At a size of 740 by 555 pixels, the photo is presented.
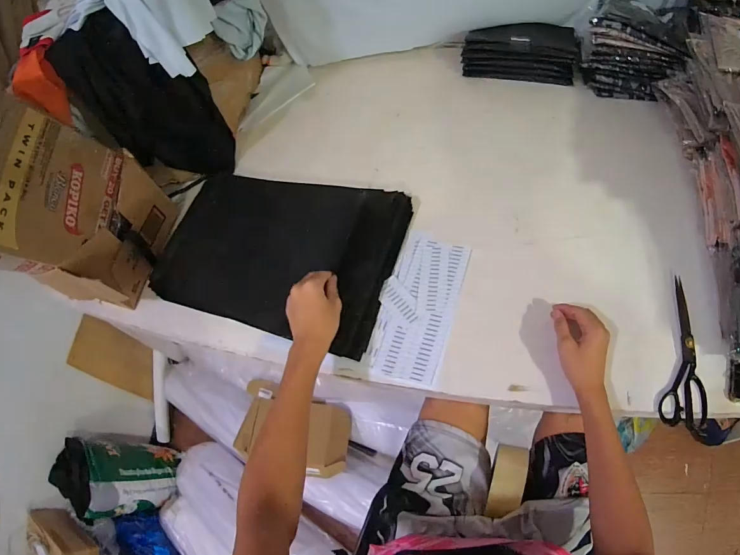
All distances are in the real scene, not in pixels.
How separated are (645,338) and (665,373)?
2.53 inches

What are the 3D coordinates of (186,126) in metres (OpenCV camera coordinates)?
(-0.415, -0.333, 0.756)

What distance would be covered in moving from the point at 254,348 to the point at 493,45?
2.793 feet

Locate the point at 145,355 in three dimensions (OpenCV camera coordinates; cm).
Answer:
(-97.0, 32.1, 145.0)

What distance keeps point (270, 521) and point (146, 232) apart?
67.1cm

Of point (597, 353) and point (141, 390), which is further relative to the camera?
point (141, 390)

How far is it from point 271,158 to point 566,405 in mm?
765

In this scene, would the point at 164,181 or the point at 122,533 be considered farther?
the point at 122,533

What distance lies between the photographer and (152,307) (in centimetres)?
72.5

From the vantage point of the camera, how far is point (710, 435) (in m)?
0.867

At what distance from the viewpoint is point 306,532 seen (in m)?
1.088

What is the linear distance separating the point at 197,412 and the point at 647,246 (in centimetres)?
152.6

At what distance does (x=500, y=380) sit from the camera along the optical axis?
1.669ft

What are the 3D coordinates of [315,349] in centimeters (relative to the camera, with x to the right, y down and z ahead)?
(-7.1, 9.2, 49.9)

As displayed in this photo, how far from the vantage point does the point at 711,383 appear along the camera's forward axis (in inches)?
15.51

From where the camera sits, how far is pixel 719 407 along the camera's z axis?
36.8cm

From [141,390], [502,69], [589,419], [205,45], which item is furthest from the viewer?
[141,390]

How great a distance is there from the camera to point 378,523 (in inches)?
20.81

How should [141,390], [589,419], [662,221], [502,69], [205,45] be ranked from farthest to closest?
1. [141,390]
2. [502,69]
3. [205,45]
4. [662,221]
5. [589,419]

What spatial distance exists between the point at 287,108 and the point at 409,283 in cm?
62.5

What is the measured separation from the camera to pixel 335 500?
3.628 feet

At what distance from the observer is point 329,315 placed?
0.525m

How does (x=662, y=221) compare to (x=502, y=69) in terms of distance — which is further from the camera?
(x=502, y=69)
